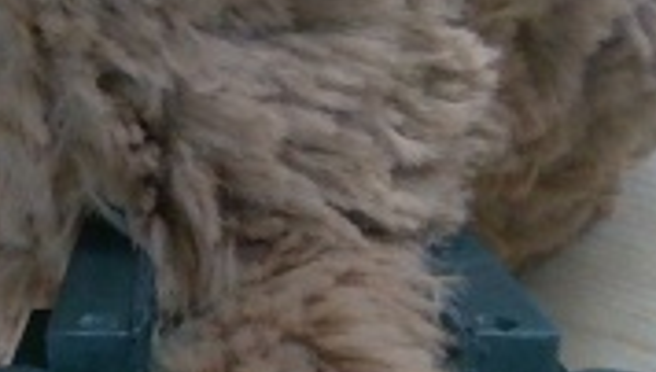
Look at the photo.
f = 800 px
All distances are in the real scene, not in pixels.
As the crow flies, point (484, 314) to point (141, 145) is 1.4 inches.
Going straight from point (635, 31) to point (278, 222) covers 2.0 inches.
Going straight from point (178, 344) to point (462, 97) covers 1.4 inches.
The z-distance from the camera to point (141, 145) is 3.0 inches.
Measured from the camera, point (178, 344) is 2.9 inches away.
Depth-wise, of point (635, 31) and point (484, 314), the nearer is point (484, 314).
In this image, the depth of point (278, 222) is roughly 3.1 inches.
